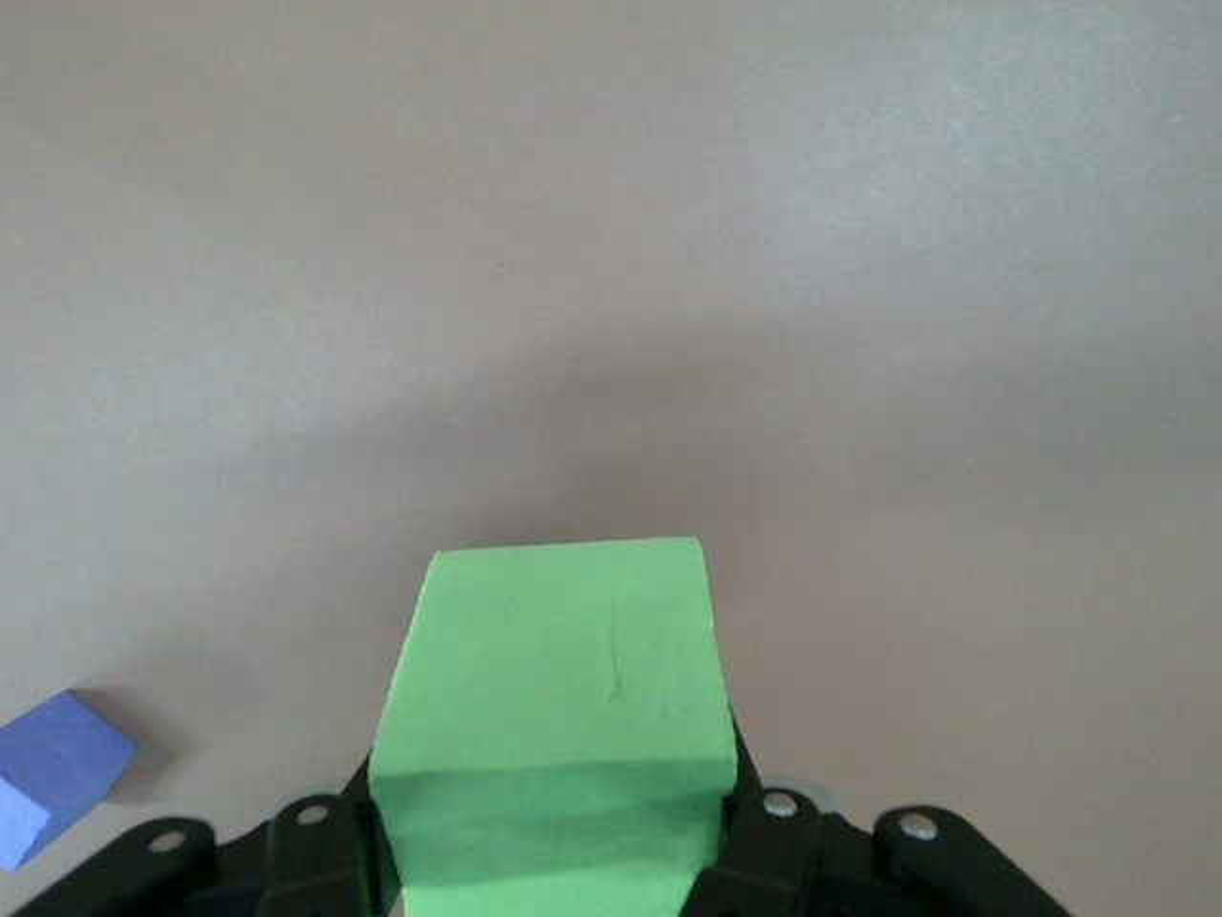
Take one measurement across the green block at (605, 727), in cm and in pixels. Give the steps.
Physical size ≈ 5.8 cm
Edge pixels: (380, 727), (732, 727)
Size in the image = 732 − 380 = 352 px
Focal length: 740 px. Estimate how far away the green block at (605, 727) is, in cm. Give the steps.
Depth = focal length × physical size / size in the image = 740 × 5.8 / 352 = 12.2 cm
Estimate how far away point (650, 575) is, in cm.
15.9
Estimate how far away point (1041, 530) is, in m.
0.327
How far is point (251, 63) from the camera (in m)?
0.333
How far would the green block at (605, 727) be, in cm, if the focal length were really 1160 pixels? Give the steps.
Depth = focal length × physical size / size in the image = 1160 × 5.8 / 352 = 19.1 cm
